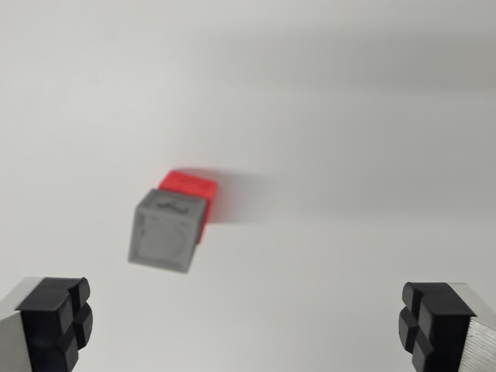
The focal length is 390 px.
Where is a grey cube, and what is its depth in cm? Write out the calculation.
Pixel: (167, 217)
Opposite edges: (159, 266), (174, 193)
Apparent span = √((174 - 159)² + (266 - 193)²) = 75 px
True span ≈ 7.2 cm
Distance from the camera = focal length · true span / apparent span = 390 · 7.2 / 75 = 37.4 cm
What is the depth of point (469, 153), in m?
0.422
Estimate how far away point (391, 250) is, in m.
0.460
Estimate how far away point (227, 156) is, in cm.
43.0
